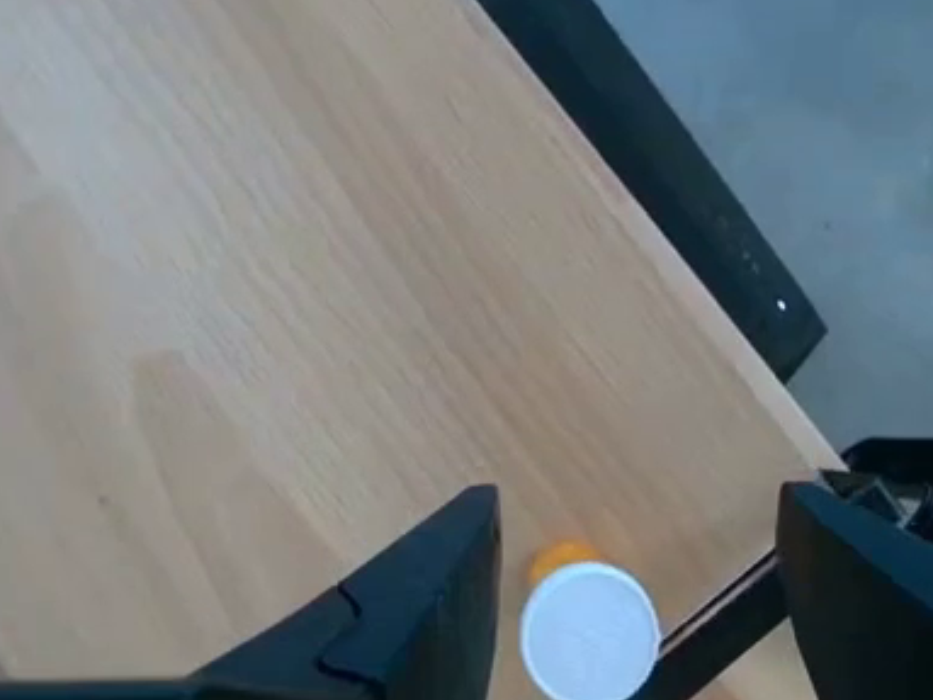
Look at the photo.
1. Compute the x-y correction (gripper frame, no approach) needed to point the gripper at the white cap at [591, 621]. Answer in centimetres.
0.8 left / 3.8 down
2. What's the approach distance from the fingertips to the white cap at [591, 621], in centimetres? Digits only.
2.6
